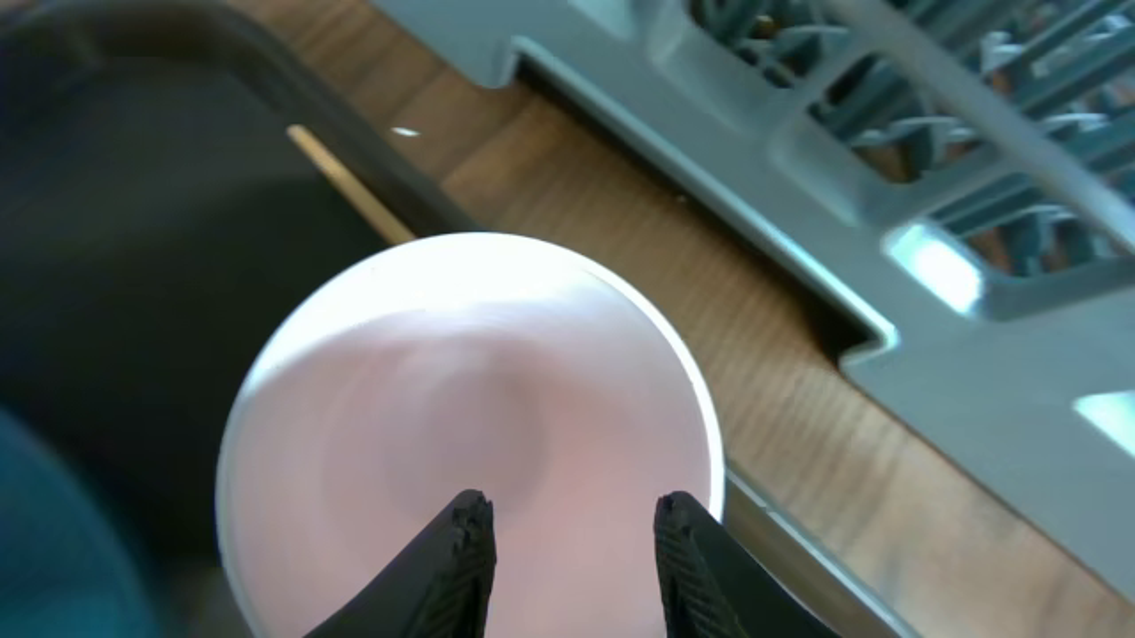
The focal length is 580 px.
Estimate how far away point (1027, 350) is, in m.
0.15
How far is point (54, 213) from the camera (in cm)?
15.9
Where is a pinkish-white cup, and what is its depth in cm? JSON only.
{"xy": [479, 369], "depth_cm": 14.8}
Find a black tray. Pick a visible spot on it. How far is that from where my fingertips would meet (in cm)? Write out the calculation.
Where the fingertips would meet: at (566, 523), depth ~ 9.5 cm
Black tray: at (180, 227), depth ~ 16.5 cm
Ahead = object depth - fingertip depth = 16.5 - 9.5 = 7.0 cm
Right of the fingertips ~ -11.2 cm
Down from the fingertips ~ -6.0 cm
Distance = sqrt(ahead**2 + right**2 + down**2) = sqrt(7.0**2 + (-11.2)**2 + (-6.0)**2) = 14.5 cm
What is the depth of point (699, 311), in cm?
19.8
